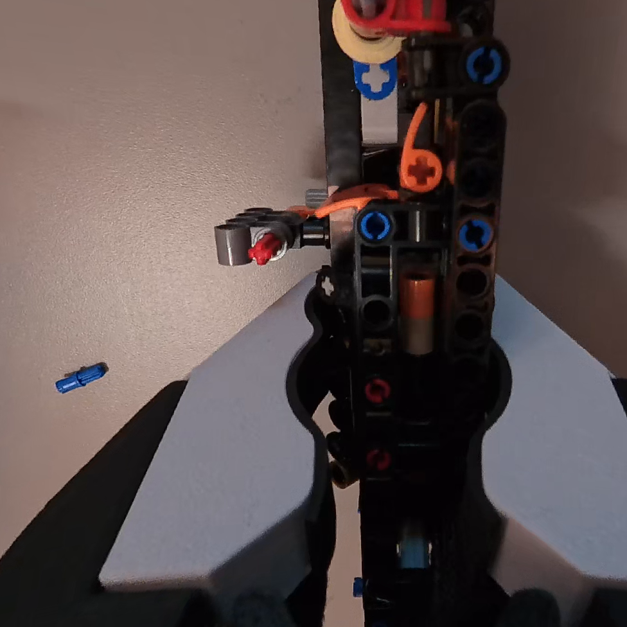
Prompt: Between point (584, 279) and point (242, 598), what's closest to the camera?
Response: Point (242, 598)

Prompt: what's the real distance point (584, 279) to point (45, 226)
Use cm.
Response: Around 19.1 centimeters

Prompt: Tell me how far into the scene point (310, 22) sits, measured from the camera. Use cm.
Response: Around 16.4 centimeters

Prompt: which is nearer, point (47, 459) or point (612, 483)
Response: Point (612, 483)

Prompt: Along the viewing direction, how far away is point (45, 226) in cm?
Response: Around 19.1 centimeters

Prompt: How far do you reckon point (47, 459) is from point (612, 483) in cm?
Response: Around 21.2 centimeters

